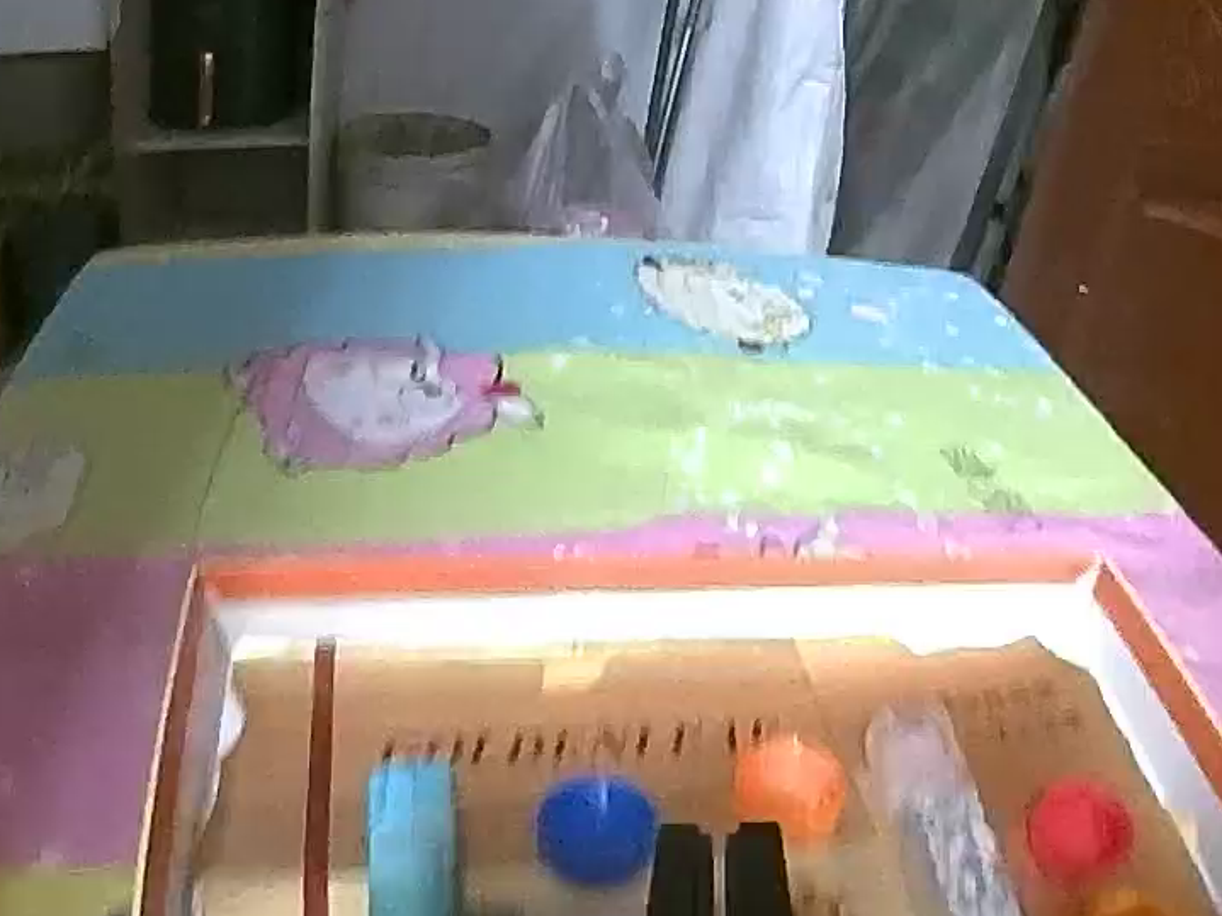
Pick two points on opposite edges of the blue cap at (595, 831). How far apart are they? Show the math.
Actual size ~ 2.9 cm
Opposite edges: (595, 772), (595, 887)
Size in pixels = 887 - 772 = 115 px
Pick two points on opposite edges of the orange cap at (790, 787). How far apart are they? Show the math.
Actual size ~ 3.1 cm
Opposite edges: (735, 765), (843, 810)
Size in pixels = sqrt((843 - 735)**2 + (810 - 765)**2) = 117 px
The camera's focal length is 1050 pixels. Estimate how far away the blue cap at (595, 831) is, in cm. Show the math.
Distance from the camera = focal length * actual size / size in pixels = 1050 * 2.9 / 115 = 26.5 cm
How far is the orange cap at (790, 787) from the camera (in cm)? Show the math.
Distance from the camera = focal length * actual size / size in pixels = 1050 * 3.1 / 117 = 27.8 cm
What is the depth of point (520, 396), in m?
0.424
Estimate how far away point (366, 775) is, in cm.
26.4
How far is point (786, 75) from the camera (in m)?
1.265
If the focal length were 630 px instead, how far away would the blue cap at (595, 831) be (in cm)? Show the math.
Distance from the camera = focal length * actual size / size in pixels = 630 * 2.9 / 115 = 15.9 cm
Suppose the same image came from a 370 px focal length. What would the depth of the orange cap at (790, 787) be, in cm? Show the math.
Distance from the camera = focal length * actual size / size in pixels = 370 * 3.1 / 117 = 9.8 cm
